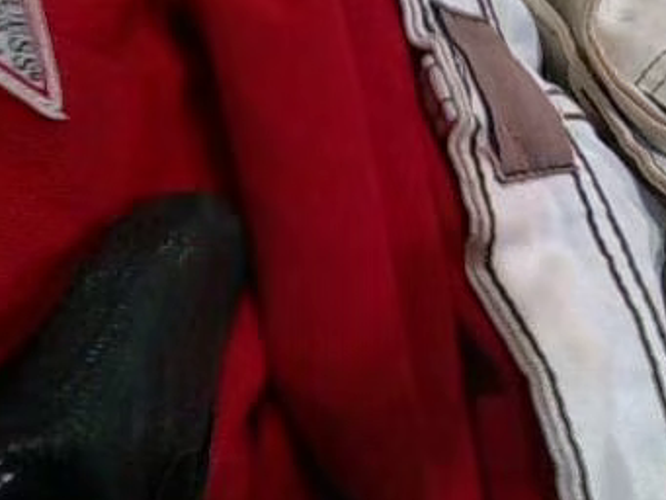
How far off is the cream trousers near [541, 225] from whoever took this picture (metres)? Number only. 0.125
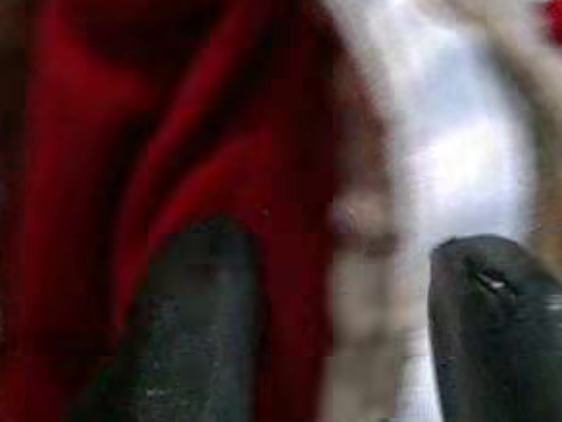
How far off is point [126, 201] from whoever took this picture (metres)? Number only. 0.119
